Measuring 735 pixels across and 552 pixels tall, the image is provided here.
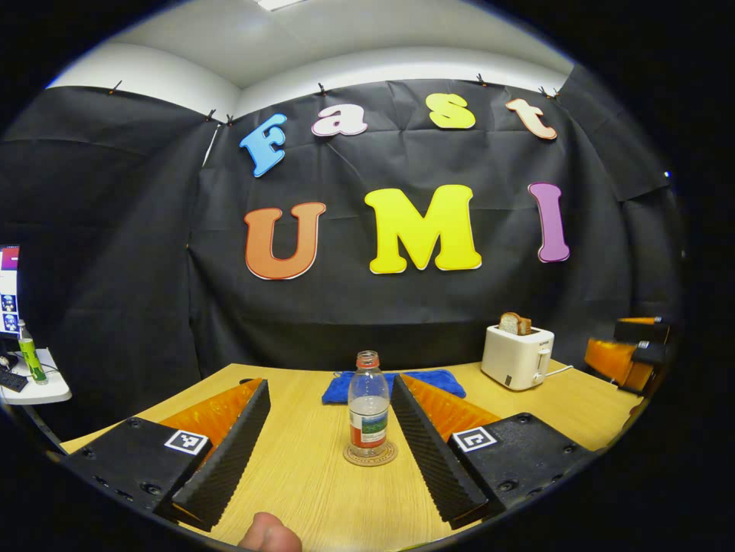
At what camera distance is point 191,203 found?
0.773m

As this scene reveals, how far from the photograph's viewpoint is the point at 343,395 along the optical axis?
486mm

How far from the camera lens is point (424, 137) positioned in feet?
2.369

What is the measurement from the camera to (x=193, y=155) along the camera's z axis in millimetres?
764

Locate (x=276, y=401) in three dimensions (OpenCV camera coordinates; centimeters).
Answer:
(-20.3, 33.3, 47.0)

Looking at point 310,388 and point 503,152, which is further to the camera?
point 503,152

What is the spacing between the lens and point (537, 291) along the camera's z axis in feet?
2.141

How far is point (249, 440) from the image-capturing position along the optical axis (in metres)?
0.085

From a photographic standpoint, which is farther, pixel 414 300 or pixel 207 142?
pixel 207 142

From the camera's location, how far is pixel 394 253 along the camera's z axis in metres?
0.703

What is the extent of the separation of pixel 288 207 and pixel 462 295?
2.111 feet

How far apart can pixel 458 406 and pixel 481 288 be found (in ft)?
2.104

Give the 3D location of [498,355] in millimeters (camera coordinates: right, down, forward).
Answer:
(348, 226, 539)

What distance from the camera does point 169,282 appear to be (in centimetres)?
65.2

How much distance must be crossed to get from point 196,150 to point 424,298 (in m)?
1.187

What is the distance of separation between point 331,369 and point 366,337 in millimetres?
165

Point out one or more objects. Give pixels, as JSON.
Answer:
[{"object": "water bottle", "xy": [369, 410]}]
